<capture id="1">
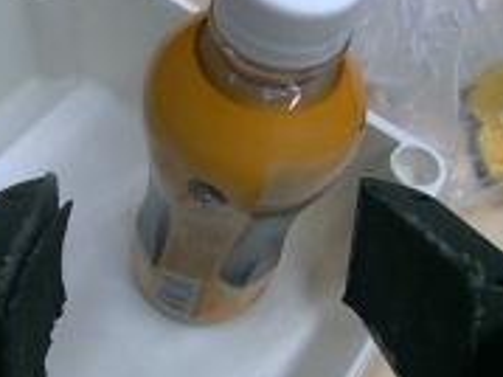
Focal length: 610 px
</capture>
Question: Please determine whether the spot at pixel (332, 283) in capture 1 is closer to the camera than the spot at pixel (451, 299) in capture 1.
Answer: no

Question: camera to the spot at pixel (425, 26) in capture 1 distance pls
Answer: 27.7 centimetres

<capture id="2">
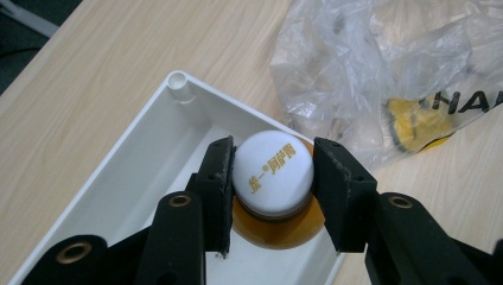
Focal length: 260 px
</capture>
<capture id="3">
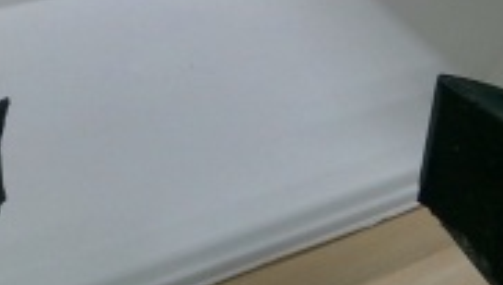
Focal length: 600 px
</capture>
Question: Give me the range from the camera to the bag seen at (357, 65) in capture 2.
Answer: 23.4 centimetres

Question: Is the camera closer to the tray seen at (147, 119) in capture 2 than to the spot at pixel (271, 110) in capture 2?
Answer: yes

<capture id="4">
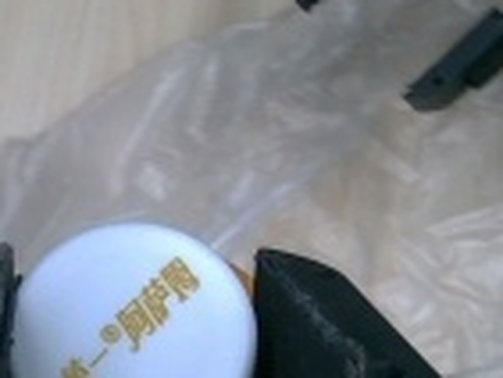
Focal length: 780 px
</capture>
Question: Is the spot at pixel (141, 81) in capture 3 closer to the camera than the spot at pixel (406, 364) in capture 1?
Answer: no

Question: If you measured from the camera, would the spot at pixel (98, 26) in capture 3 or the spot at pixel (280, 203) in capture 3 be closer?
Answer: the spot at pixel (280, 203) in capture 3

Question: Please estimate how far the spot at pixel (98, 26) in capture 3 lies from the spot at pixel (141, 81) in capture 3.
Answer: 4.5 centimetres

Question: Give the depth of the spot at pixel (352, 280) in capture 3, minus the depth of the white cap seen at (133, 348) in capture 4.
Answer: 12.2 centimetres

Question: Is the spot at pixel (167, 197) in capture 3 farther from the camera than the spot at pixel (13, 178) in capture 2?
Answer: no

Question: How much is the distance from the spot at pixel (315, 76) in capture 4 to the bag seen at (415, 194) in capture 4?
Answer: 7.5 centimetres

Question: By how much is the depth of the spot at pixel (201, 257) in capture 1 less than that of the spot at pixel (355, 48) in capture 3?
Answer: 9.6 centimetres

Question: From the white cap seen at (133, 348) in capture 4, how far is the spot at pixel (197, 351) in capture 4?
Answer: 0.8 centimetres

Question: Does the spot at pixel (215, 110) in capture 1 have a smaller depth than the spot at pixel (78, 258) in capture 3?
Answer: yes

